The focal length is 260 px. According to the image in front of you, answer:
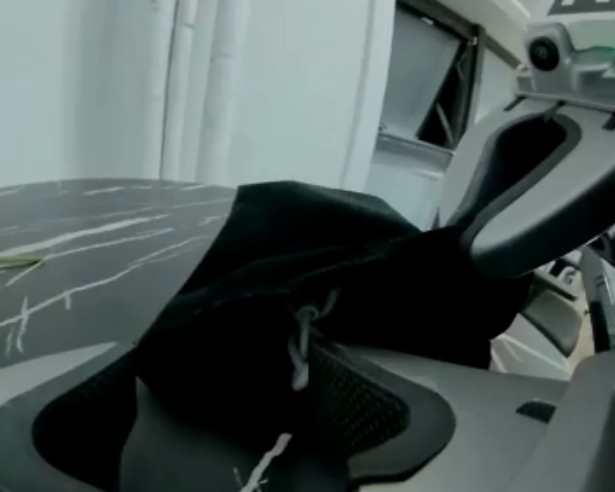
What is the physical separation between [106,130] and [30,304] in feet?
2.49

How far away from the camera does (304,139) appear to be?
0.92m

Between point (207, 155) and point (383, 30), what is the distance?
2.761 ft

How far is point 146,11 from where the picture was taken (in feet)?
1.35

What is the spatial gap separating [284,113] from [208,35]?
38.0 centimetres

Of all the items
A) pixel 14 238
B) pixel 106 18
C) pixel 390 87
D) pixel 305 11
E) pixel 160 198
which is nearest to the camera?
pixel 14 238

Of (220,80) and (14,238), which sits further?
(220,80)

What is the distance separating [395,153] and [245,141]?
0.98 meters

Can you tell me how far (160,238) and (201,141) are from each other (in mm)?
466

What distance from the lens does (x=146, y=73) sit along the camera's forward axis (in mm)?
466

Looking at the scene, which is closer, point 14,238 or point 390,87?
point 14,238

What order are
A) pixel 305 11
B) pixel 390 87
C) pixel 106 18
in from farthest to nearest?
pixel 390 87 → pixel 305 11 → pixel 106 18

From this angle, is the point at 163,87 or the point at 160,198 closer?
the point at 160,198

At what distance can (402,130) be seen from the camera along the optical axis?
5.520 ft

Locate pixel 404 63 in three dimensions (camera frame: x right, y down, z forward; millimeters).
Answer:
(623, -1006, 1350)

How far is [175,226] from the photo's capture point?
0.947 ft

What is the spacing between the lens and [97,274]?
0.547ft

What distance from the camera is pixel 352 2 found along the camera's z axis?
763 millimetres

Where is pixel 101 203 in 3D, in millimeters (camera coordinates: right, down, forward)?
(-279, -55, 281)

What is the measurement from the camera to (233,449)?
0.342ft

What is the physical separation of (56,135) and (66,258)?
2.067ft

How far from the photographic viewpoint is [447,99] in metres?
1.59

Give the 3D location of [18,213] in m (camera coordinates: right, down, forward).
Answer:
(-0.336, -0.030, 0.184)
